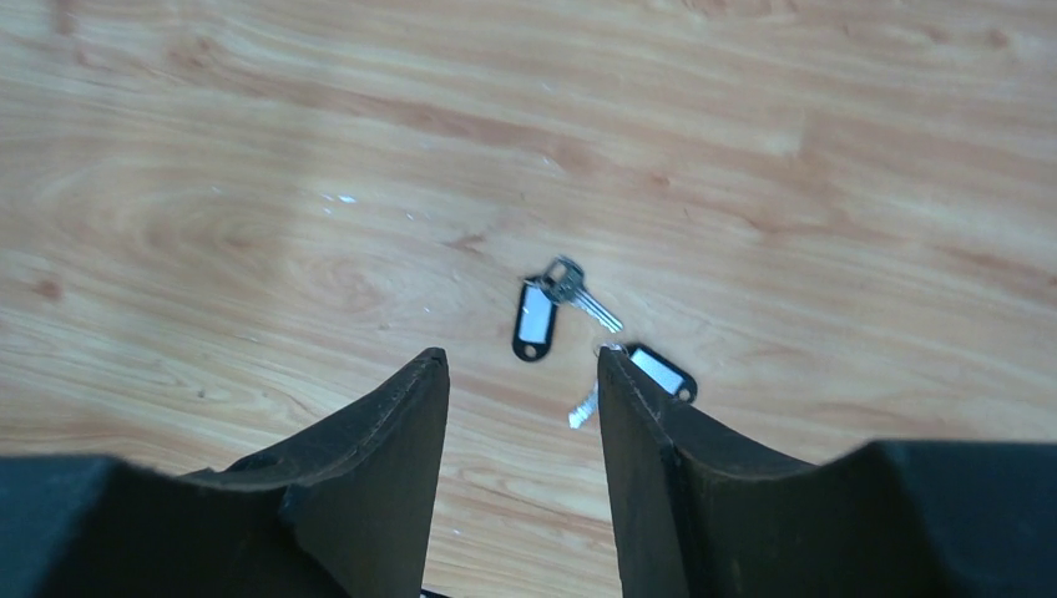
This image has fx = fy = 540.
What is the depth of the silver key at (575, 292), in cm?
29.9
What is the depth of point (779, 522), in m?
0.05
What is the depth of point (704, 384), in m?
0.29
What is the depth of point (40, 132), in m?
0.32
